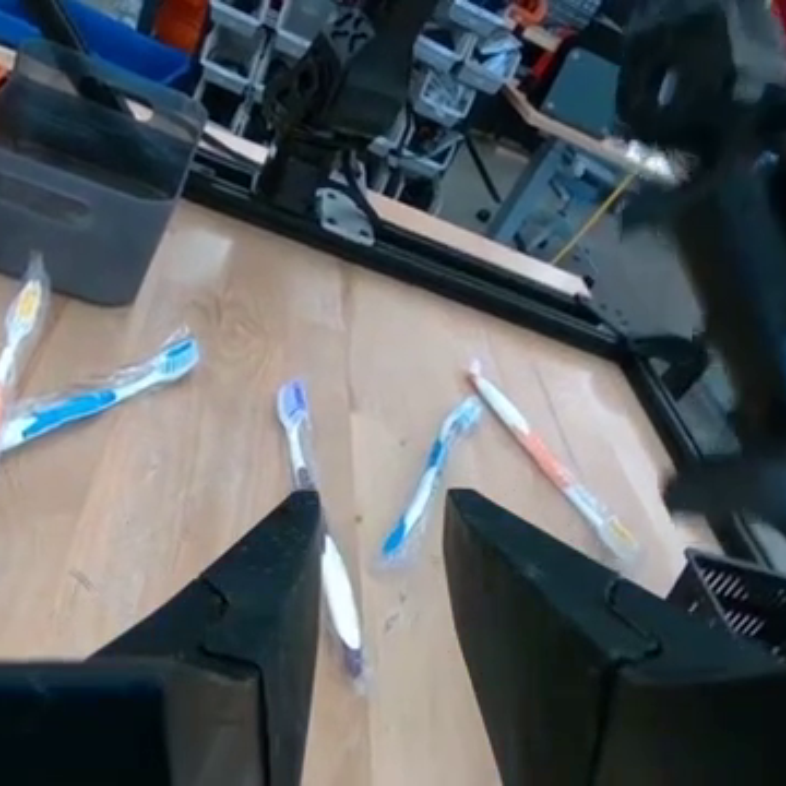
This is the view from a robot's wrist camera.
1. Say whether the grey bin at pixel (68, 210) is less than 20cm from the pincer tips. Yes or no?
No
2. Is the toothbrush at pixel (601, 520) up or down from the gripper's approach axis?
down
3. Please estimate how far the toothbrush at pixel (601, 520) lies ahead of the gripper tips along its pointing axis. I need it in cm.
32.6
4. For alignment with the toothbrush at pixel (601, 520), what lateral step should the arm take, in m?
right 0.186
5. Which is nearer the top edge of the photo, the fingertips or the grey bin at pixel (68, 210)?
The grey bin at pixel (68, 210)
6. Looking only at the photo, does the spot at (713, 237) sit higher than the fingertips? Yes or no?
Yes
